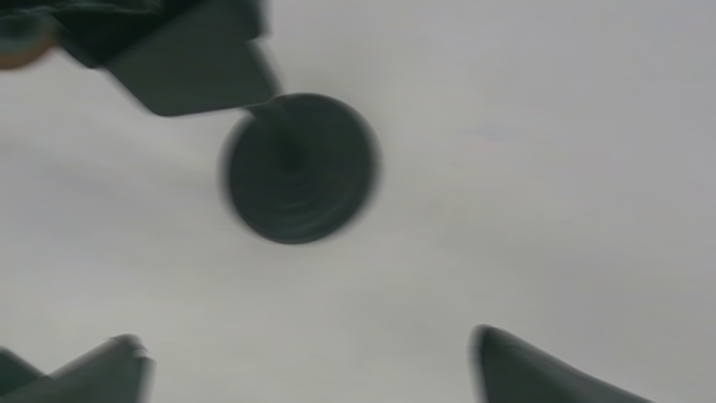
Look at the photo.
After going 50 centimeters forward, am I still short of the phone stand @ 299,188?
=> no
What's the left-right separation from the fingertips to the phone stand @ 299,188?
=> left: 1.0 centimeters
